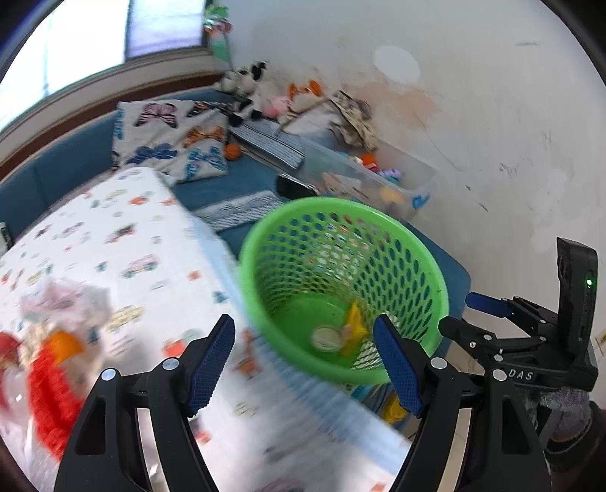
[INFO] measured depth of point [384, 278] (centimetres): 39
[INFO] range delta point [326, 270] minus point [132, 238] (centimetres): 19
[INFO] point [247, 413] depth from viewpoint (centimetres): 16
